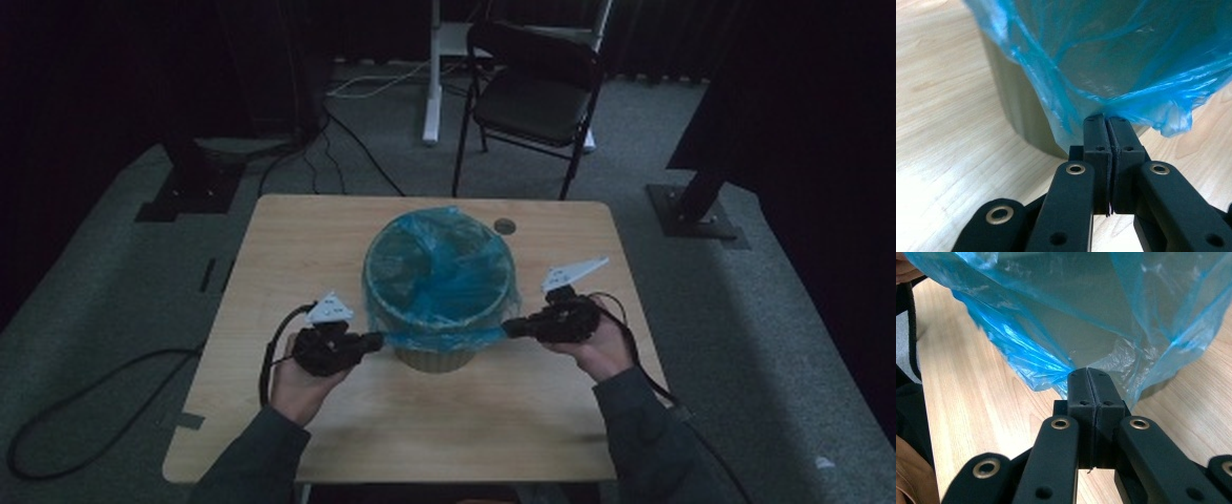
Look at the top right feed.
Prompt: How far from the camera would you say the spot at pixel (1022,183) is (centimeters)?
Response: 20.0 cm.

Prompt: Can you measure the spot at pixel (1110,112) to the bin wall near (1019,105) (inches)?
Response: 3.2 in.

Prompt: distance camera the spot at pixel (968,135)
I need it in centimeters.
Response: 21.8 cm.

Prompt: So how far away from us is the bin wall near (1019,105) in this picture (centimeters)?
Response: 17.5 cm.

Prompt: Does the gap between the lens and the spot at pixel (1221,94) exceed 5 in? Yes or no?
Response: Yes.

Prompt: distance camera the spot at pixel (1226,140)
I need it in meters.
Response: 0.255 m.

